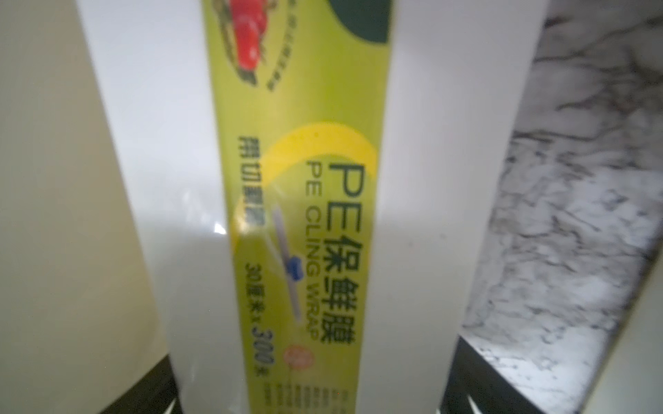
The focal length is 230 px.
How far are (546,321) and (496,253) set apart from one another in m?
0.04

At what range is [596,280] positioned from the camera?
0.279 ft

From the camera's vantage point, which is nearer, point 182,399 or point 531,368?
point 182,399

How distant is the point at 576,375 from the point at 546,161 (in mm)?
90

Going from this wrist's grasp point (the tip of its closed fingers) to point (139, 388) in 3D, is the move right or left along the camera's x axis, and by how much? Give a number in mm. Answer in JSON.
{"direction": "left", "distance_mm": 48}

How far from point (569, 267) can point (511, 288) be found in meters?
0.02

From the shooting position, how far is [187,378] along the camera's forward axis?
0.207ft

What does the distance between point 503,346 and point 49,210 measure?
201mm

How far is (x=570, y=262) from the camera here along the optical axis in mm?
84

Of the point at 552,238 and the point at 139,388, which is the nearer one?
the point at 139,388

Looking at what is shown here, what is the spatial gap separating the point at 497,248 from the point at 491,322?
31mm

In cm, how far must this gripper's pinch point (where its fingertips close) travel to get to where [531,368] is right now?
8.9

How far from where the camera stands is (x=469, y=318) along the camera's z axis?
0.311ft

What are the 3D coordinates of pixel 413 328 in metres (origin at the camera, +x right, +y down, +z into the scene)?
(0.022, 0.028, 0.056)

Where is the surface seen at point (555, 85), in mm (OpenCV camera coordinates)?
(69, -33, 69)

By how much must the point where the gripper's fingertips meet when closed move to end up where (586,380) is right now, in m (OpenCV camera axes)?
(0.109, 0.019, 0.002)

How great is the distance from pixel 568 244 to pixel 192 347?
0.410 feet

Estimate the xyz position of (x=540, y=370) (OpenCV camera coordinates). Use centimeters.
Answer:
(9.2, 6.6, 9.8)

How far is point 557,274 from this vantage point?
86mm

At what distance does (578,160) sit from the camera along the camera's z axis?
0.07 meters

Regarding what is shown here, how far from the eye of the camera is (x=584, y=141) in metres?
0.07

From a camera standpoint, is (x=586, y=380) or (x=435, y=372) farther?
(x=586, y=380)

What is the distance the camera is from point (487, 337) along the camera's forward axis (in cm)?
9.7

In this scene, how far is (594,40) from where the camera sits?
0.07 meters
